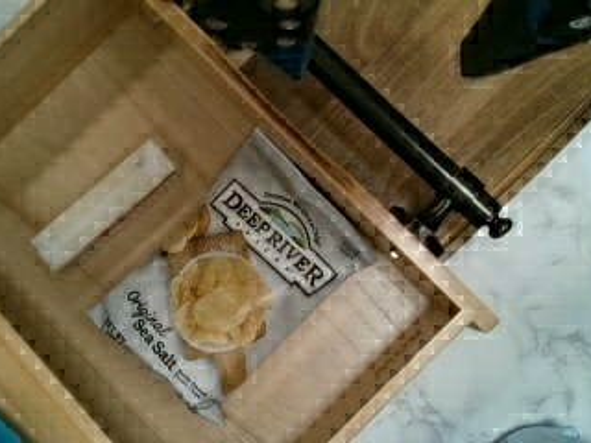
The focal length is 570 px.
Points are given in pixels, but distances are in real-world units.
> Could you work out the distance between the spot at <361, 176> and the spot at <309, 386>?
16.6cm
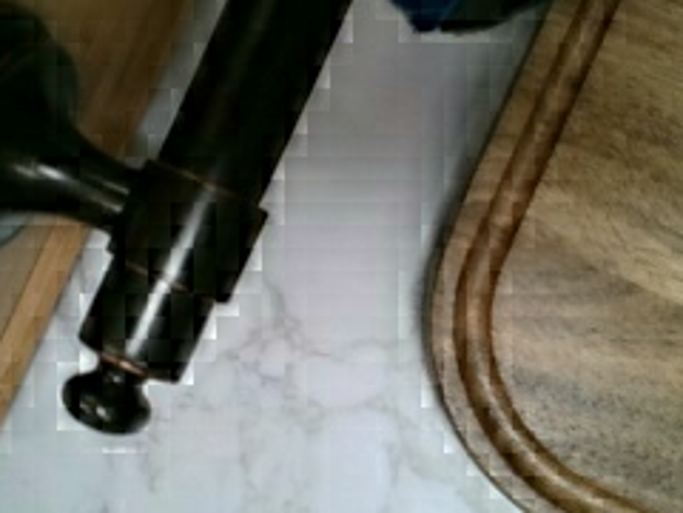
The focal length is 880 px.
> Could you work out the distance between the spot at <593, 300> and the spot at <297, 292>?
7.6cm
